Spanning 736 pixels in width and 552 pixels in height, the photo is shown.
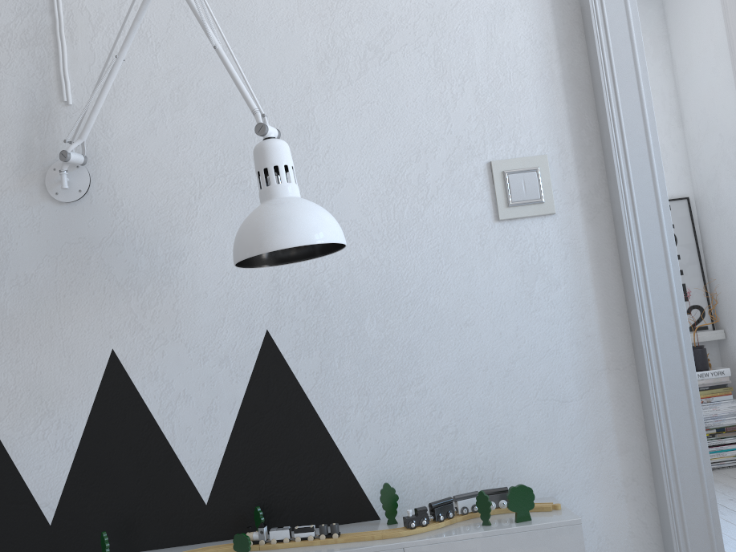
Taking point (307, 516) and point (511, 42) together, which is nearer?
point (307, 516)

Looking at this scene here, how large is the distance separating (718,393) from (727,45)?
6.34 ft

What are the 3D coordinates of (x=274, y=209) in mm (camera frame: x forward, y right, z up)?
(1190, -156, 112)

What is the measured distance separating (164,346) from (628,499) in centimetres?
101

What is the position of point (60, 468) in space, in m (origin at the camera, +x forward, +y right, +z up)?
(1.44, -0.62, -0.39)

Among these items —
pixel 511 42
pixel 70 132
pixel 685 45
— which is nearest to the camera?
pixel 70 132

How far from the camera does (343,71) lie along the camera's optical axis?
1.53 m

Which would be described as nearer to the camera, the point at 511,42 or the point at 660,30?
the point at 511,42

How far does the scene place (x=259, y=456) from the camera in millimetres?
1455

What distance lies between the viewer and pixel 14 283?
1.47 m

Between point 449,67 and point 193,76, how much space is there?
55 cm

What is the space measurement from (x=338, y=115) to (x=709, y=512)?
1.11 metres

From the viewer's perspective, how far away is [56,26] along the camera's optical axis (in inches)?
59.4

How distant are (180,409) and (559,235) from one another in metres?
0.87

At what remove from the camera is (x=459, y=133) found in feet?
5.00

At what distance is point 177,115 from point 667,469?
124 cm

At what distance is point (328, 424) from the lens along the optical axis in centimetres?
146

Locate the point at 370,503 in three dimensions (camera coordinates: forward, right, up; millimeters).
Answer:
(1454, 5, -465)

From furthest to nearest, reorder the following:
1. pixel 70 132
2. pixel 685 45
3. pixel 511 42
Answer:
pixel 685 45, pixel 511 42, pixel 70 132

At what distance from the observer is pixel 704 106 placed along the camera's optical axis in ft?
13.8

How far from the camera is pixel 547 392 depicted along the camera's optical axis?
1.49m

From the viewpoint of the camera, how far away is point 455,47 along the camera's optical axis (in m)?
1.54
